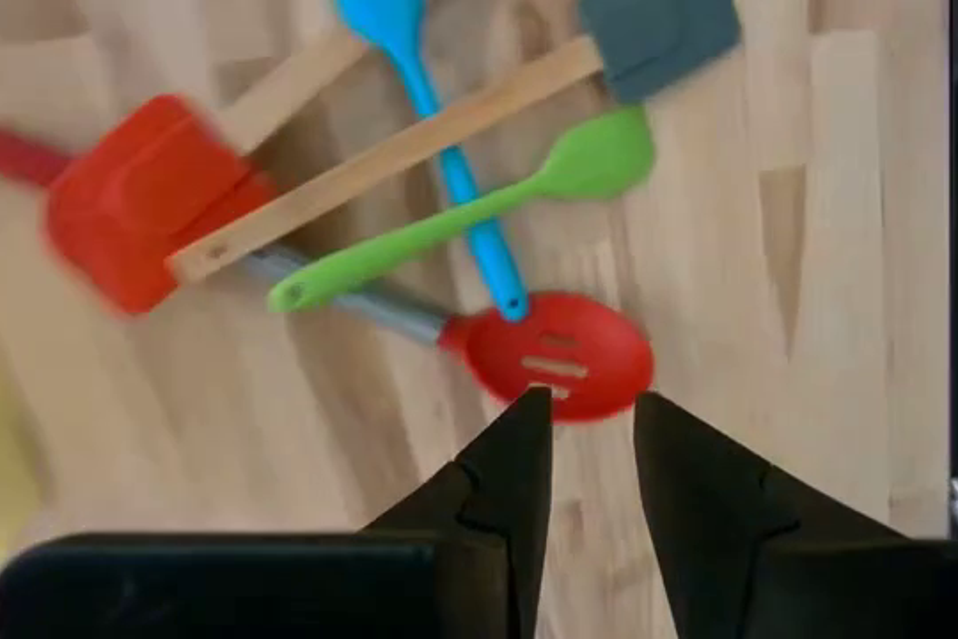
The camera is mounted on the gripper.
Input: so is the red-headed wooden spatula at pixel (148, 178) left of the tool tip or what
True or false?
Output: true
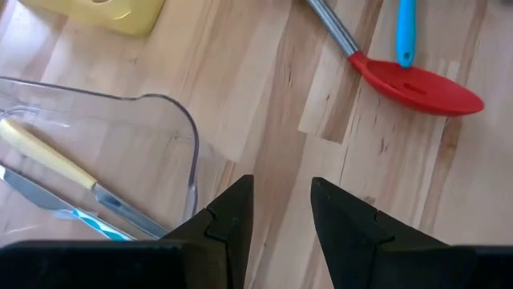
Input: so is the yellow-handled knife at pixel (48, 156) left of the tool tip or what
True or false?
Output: true
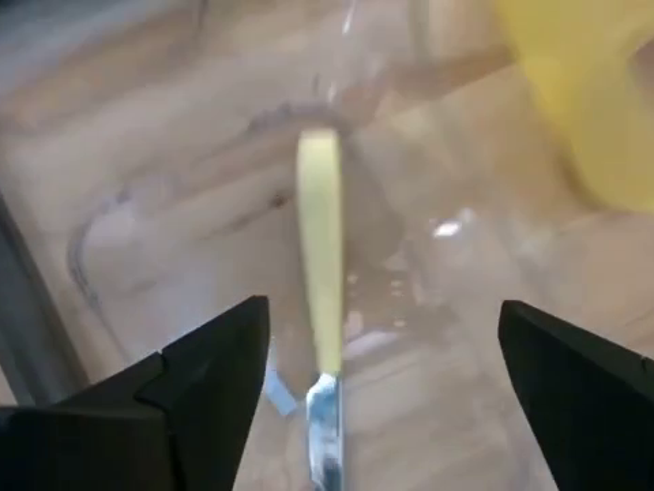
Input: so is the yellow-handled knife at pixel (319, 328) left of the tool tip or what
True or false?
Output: true
